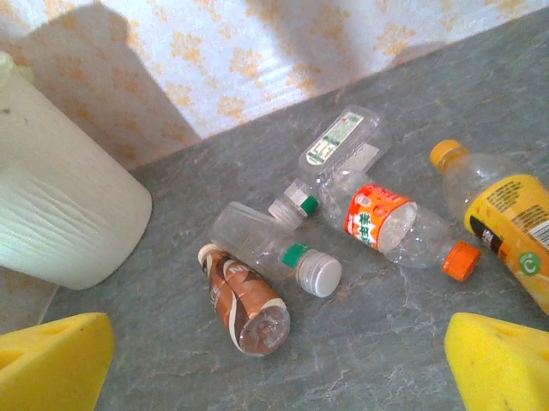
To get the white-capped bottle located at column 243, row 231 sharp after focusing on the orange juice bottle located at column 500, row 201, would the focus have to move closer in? no
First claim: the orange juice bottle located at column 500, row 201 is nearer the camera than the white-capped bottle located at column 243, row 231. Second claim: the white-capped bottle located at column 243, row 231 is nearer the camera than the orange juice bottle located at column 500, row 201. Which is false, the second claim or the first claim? the second claim
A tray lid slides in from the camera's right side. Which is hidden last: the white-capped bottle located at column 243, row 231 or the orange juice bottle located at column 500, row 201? the white-capped bottle
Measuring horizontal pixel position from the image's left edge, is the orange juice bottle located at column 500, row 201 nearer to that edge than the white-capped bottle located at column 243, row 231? no
